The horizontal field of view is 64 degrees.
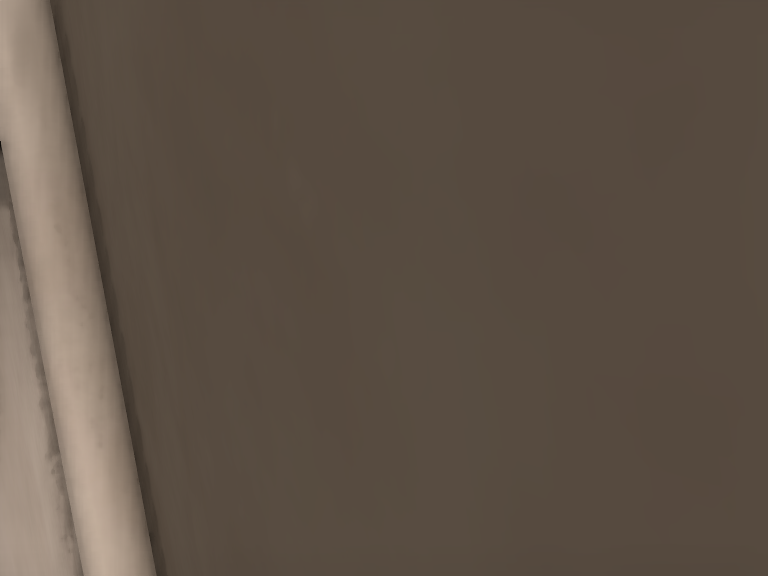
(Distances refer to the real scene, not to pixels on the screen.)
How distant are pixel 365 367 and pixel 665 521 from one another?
0.125 meters

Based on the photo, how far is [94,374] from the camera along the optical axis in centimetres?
143.5

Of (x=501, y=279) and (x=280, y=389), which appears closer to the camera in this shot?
(x=501, y=279)

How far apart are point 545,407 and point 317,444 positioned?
16.6 cm

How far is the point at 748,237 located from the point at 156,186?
0.541 metres

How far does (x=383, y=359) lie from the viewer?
0.212 metres

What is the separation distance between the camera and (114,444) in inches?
57.09

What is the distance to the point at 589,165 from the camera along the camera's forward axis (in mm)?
119

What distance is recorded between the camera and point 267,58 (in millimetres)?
261

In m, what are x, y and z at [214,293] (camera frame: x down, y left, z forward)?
(0.004, 0.117, 0.424)

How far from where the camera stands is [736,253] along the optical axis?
96 millimetres

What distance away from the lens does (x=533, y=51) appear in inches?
5.00

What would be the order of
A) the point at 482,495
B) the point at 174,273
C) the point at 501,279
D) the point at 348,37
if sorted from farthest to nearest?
the point at 174,273, the point at 348,37, the point at 482,495, the point at 501,279

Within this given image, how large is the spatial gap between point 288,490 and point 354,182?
0.673 ft

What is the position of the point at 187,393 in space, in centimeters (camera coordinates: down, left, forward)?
(10.3, 19.2, 60.1)

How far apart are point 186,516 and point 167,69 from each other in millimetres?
562

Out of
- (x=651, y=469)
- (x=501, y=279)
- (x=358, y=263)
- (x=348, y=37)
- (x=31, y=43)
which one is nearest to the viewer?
(x=651, y=469)

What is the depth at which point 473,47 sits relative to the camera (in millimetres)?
143

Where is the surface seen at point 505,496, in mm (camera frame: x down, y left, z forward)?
(55, -32, 162)

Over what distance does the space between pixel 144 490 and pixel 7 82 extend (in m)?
0.957

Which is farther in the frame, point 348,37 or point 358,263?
point 358,263

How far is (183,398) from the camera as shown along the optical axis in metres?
0.630
